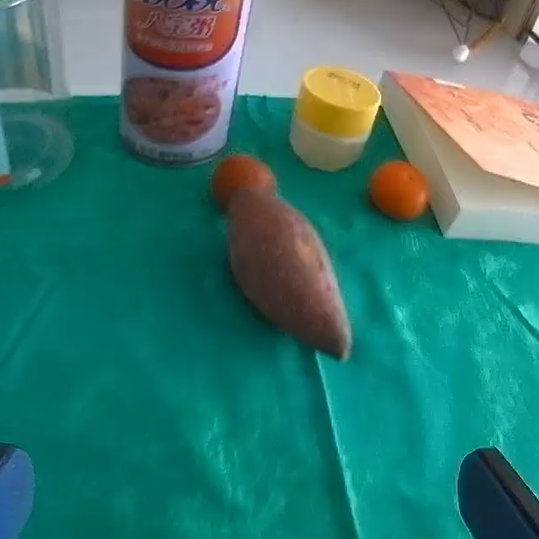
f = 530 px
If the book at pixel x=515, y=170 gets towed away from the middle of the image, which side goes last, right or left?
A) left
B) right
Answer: A)
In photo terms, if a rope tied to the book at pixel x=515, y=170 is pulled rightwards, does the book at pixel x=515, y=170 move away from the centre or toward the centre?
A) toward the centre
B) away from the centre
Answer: B)
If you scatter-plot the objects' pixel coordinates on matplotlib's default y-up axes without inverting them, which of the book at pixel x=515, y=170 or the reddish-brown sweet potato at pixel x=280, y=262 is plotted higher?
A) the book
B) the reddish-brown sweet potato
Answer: B)
